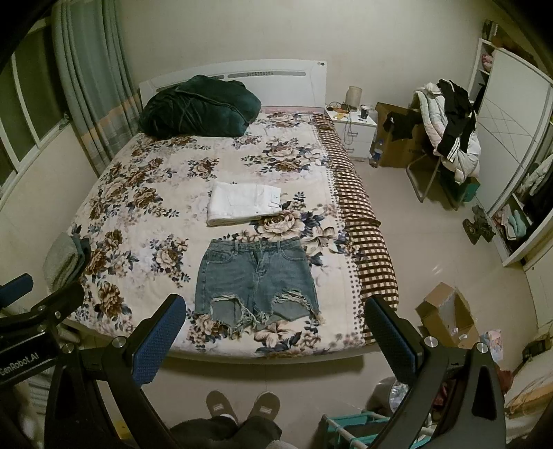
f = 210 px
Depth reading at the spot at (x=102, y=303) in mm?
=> About 715 millimeters.
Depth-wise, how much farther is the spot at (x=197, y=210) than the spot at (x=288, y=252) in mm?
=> About 149 millimeters.
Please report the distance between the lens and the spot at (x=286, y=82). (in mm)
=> About 1698 millimeters.
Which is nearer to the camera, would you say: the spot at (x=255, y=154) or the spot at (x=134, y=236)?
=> The spot at (x=134, y=236).
